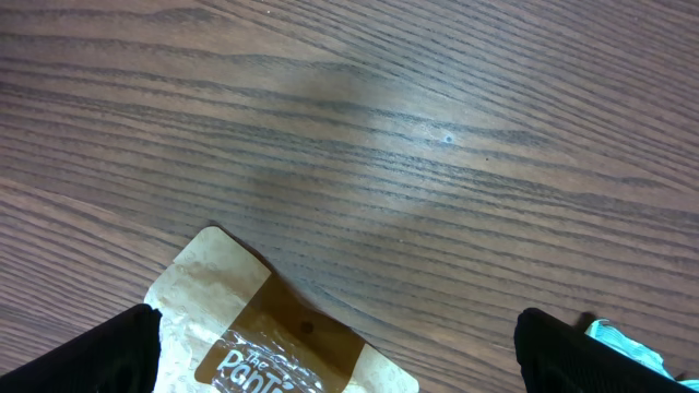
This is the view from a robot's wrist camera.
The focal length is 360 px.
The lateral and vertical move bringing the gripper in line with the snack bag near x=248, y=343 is 5.0 centimeters left and 7.2 centimeters down.
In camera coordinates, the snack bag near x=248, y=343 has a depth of 18.0 centimeters.
